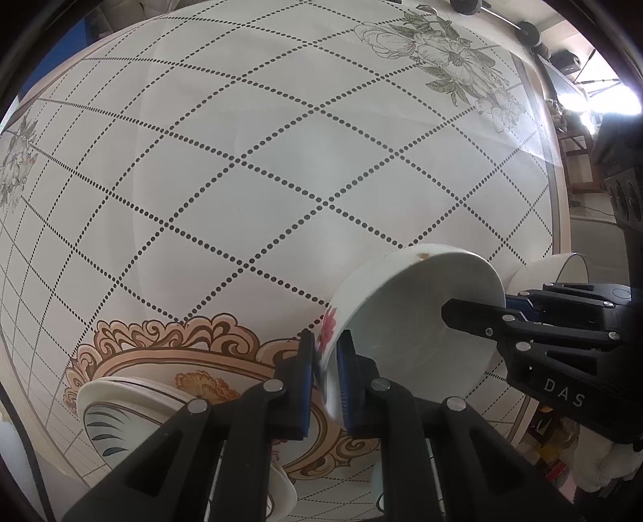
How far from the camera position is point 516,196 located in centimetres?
17.4

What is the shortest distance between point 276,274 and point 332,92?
13.3 centimetres

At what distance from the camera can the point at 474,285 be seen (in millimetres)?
125

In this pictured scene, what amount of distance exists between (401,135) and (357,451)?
27.6 centimetres

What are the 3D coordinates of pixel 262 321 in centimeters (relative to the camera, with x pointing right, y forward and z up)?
(-4.1, 15.8, -3.2)

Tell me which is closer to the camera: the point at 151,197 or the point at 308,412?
the point at 308,412

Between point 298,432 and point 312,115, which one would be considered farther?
point 312,115

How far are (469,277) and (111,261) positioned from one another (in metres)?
0.24

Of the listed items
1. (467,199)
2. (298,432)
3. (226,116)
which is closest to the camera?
(298,432)

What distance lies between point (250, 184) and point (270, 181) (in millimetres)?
12

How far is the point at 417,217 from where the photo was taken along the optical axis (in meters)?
0.16

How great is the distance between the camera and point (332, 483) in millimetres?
197

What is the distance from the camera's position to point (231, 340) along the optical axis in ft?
0.52

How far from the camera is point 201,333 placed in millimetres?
154

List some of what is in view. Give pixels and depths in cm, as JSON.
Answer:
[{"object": "orange scrolled medallion", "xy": [161, 341], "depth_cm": 14.9}, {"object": "white bowl", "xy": [422, 313], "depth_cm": 15.2}]

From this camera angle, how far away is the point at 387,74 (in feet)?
0.47

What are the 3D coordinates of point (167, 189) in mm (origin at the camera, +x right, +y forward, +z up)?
(-105, 135, 57)

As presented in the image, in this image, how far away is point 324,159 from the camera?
14.8 centimetres
